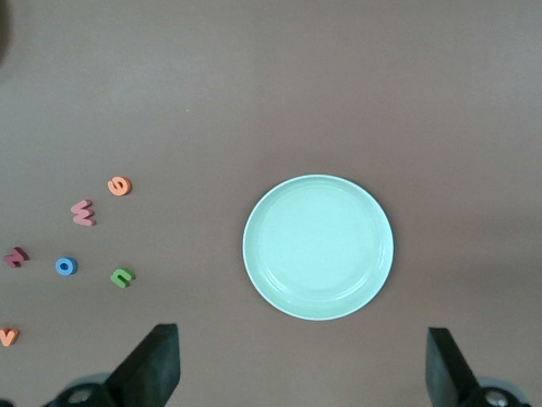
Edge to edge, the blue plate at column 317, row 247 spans 19.9 centimeters.
